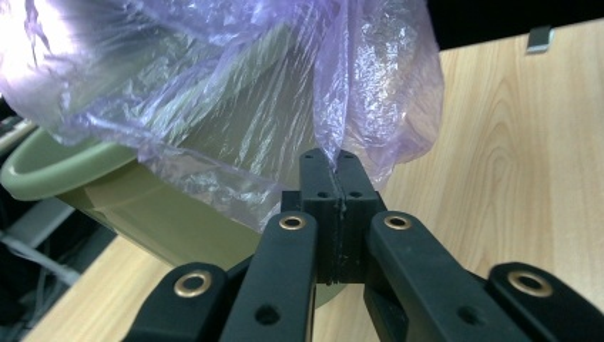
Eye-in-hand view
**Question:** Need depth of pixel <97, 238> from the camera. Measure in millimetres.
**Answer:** Roughly 1838 millimetres.

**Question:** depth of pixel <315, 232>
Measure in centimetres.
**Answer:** Its depth is about 7.3 centimetres.

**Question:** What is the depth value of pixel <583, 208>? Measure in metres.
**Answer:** Roughly 0.221 metres from the viewpoint.

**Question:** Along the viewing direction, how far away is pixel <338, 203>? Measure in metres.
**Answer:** Roughly 0.086 metres.

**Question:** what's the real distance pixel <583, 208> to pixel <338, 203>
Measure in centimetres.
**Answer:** About 23.6 centimetres apart.

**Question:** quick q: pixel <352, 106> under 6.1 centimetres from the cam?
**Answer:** No

